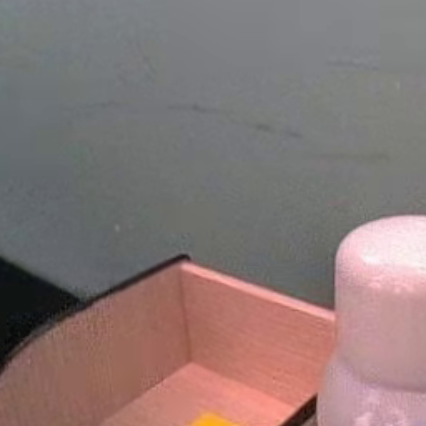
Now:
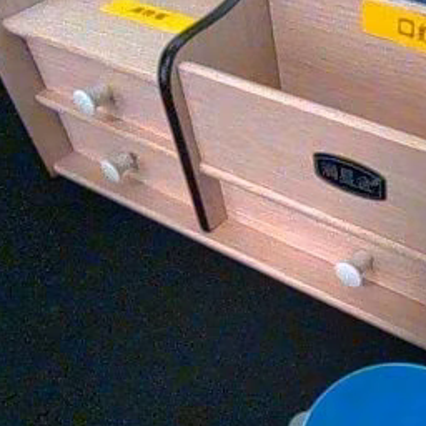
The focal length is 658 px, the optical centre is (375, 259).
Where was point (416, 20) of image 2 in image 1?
out of view
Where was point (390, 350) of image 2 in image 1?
out of view
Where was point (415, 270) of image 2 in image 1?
out of view
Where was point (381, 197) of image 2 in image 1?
out of view
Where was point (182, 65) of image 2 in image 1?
out of view
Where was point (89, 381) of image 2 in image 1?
out of view
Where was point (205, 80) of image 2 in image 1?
out of view
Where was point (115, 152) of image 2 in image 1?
out of view
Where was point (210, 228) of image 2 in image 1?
out of view
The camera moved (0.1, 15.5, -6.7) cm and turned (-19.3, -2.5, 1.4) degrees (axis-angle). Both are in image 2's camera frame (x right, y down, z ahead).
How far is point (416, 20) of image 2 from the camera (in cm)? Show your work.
Same point in image 1: out of view, so can't triangulate
Depth by eye ≈ 24.3 cm
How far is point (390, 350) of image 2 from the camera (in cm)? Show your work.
Same point in image 1: out of view, so can't triangulate
Depth by eye ≈ 26.4 cm
